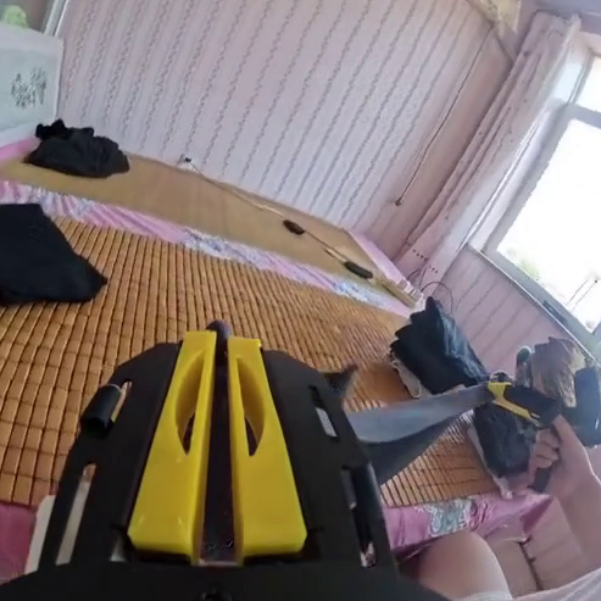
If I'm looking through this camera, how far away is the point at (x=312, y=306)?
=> Roughly 1.466 m.
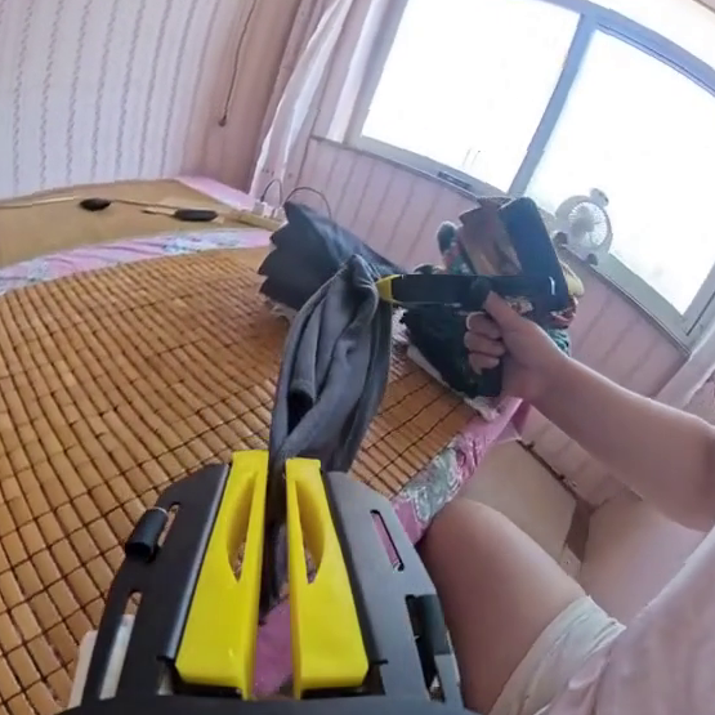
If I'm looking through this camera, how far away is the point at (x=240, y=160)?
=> Roughly 2.464 m.
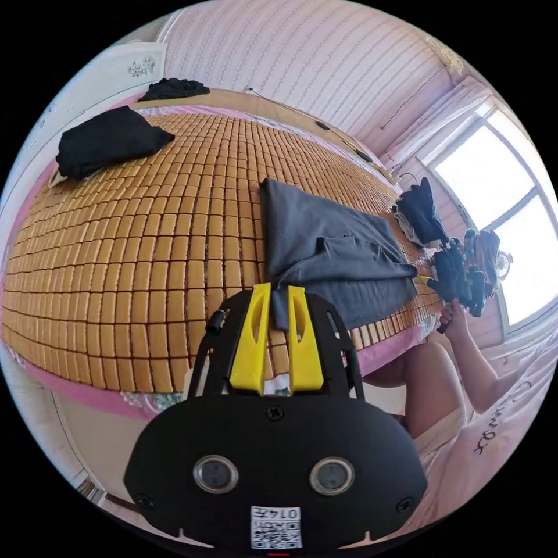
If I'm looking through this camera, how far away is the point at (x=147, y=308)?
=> Roughly 0.195 m.
